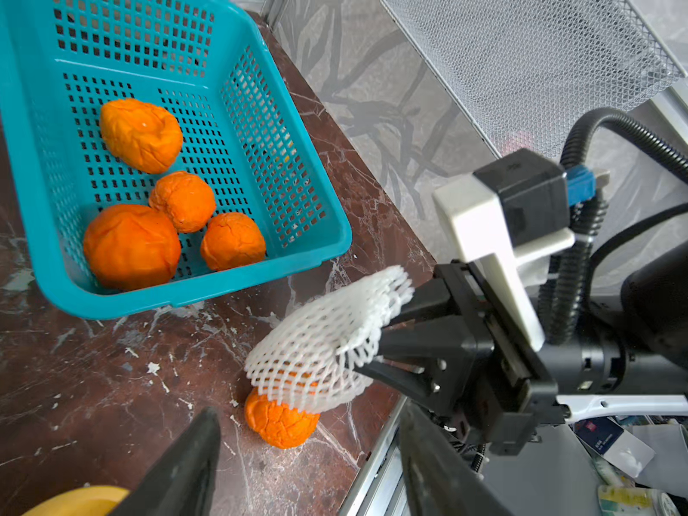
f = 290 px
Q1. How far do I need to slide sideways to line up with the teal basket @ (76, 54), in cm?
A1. left: 26.1

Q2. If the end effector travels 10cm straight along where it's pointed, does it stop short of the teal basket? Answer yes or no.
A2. yes

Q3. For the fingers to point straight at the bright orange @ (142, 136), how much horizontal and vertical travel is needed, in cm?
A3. left: 16.2, up: 5.8

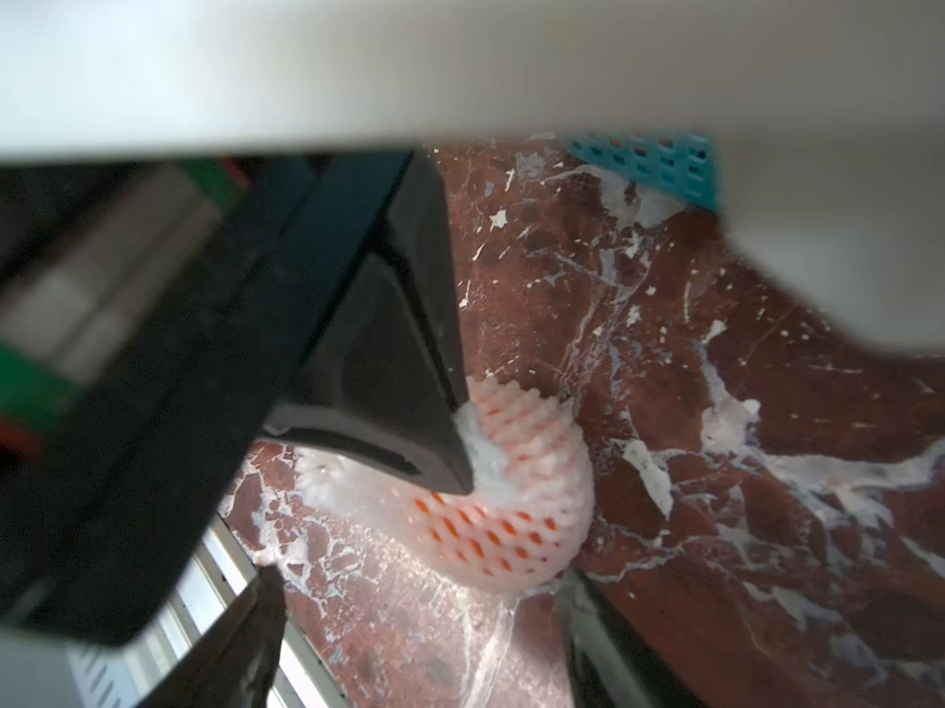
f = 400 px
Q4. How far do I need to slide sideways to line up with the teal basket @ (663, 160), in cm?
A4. right: 9.3

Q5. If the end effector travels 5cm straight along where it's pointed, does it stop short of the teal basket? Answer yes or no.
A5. yes

